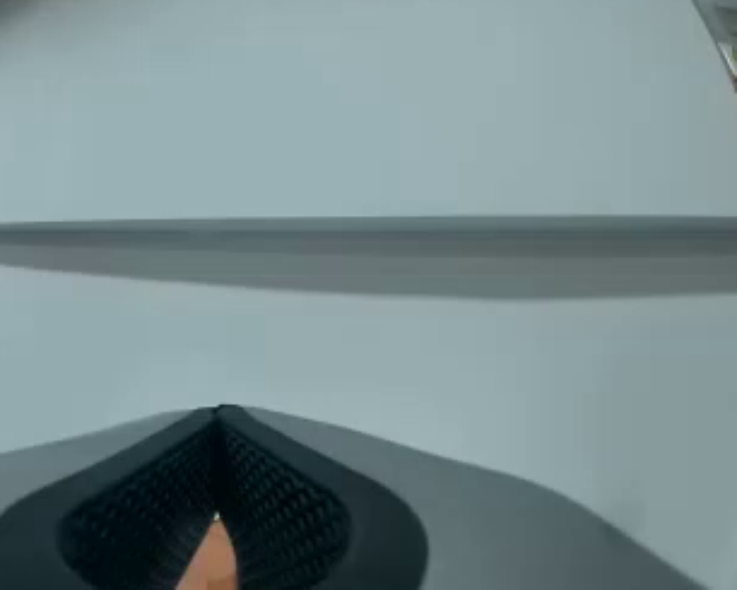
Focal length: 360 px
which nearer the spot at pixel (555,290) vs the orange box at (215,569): the orange box at (215,569)
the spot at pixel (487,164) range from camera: 29.8 inches
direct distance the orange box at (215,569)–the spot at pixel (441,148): 36.1 inches
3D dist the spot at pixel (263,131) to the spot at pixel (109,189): 19.3 inches
